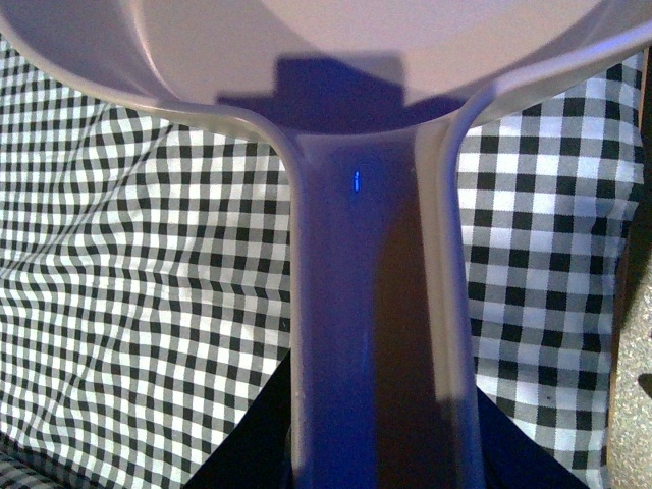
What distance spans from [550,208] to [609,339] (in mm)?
78

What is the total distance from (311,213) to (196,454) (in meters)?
0.301

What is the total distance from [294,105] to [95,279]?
0.304 metres

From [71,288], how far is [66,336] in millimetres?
46

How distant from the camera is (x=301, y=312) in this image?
2.82 inches

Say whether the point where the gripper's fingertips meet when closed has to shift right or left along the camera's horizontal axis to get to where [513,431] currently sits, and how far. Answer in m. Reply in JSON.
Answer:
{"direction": "right", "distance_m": 0.023}

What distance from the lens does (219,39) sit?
158 millimetres

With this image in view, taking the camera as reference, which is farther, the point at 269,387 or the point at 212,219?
the point at 212,219

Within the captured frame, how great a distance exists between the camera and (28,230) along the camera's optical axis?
16.30 inches

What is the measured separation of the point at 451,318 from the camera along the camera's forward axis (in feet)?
0.216

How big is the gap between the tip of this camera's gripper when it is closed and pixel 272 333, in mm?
194

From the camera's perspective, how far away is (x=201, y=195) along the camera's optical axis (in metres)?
0.314

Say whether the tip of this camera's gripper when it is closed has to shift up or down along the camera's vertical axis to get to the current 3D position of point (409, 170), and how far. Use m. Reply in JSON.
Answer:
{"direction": "up", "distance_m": 0.039}

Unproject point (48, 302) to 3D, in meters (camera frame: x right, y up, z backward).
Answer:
(-0.273, -0.051, -0.396)

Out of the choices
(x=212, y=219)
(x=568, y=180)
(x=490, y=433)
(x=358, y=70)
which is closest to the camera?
(x=490, y=433)

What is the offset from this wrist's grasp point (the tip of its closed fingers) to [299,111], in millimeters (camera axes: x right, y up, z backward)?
(-19, 72, -46)

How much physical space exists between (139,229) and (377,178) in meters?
0.299

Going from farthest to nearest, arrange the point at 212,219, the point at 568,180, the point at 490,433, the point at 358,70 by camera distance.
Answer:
the point at 212,219 > the point at 568,180 > the point at 358,70 > the point at 490,433

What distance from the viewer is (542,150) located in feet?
0.723

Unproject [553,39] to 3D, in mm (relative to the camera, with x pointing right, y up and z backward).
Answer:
(75, 70, -133)

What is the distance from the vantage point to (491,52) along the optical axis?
0.451ft

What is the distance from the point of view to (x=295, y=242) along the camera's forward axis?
0.073 m

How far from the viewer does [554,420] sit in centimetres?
21.0

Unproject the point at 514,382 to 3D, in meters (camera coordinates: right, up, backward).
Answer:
(0.103, -0.072, -0.219)

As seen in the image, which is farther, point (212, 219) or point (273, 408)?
point (212, 219)

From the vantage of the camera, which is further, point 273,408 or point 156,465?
point 156,465

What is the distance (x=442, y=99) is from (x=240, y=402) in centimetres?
24.7
